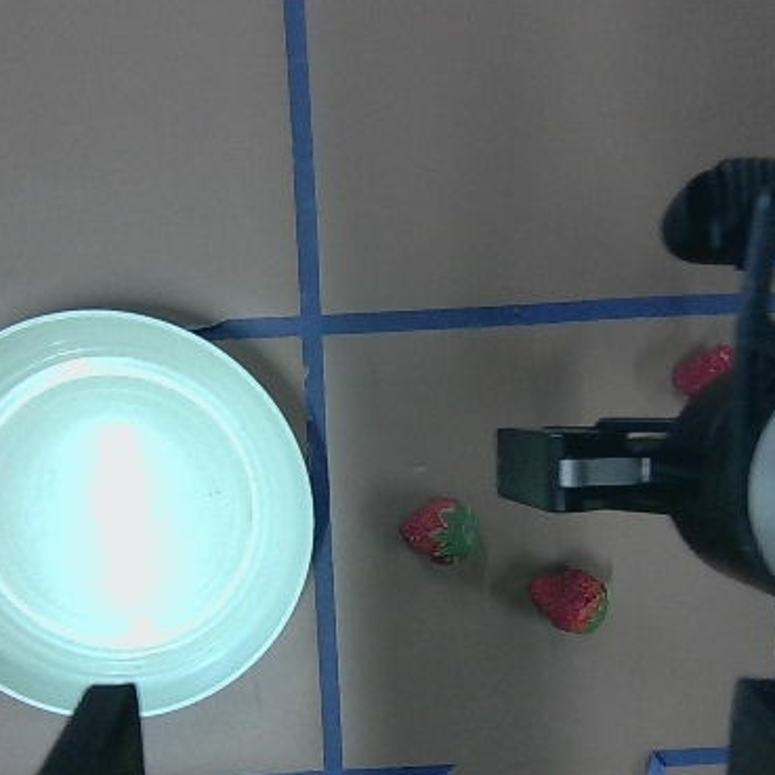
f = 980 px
teleop check: sideways distance from claw to the strawberry at (572, 599)? right 8.3 centimetres
teleop check: sideways distance from claw to the plate at (101, 515)? left 14.7 centimetres
From where this photo was taken, how far away is the strawberry at (572, 599)? 47.6 centimetres
Along the approach direction, how far is the plate at (101, 515) past the fingertips? 31.5 centimetres
